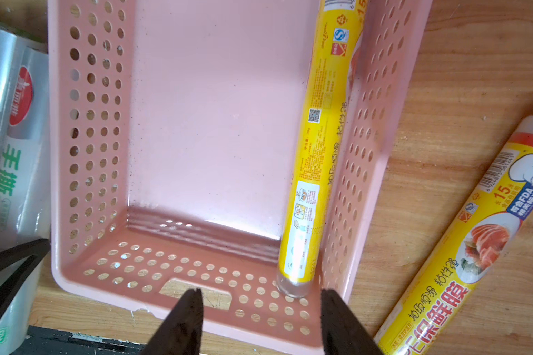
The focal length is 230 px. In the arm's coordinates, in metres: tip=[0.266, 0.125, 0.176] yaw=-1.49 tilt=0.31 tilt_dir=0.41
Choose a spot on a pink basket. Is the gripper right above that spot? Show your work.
Pink basket: at (179, 52)
Spot straight below the gripper: (284, 197)
Gap right in the image ≈ -0.110 m
Gap up in the image ≈ 0.140 m
Image right, in the arm's axes = (cos(yaw), sin(yaw)) = (cos(-1.49), sin(-1.49)) = (0.081, -0.997)
Image up, in the arm's axes = (-sin(yaw), cos(yaw)) = (0.997, 0.081)
Move = gap right × image right + gap up × image up = -0.110 × (0.081, -0.997) + 0.140 × (0.997, 0.081) = (0.131, 0.121) m
Goal = tip + move = (0.266, 0.125) + (0.131, 0.121) = (0.397, 0.246) m
Distance to move = √(0.131² + 0.121²) = 0.178 m
Lined up (within 0.02 m)? 0.178 ≥ 0.02, so no
